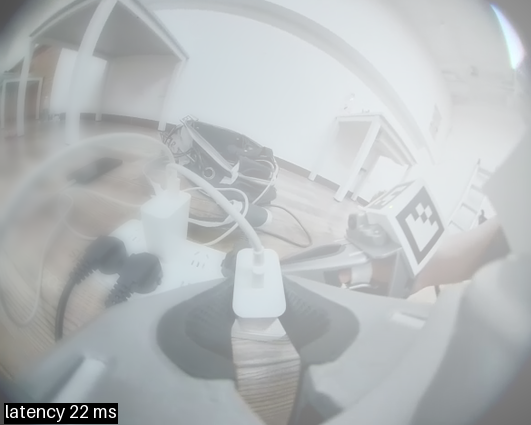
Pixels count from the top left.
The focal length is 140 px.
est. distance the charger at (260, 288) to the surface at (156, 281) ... 96 mm
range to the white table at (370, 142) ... 846 mm
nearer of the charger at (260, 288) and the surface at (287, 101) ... The charger at (260, 288)
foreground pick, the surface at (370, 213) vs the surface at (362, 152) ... The surface at (370, 213)
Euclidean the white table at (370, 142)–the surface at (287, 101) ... 818 mm
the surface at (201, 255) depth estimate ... 151 mm
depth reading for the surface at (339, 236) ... 458 mm
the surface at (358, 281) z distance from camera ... 114 mm
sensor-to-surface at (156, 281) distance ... 94 mm
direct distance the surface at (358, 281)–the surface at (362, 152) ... 1138 mm
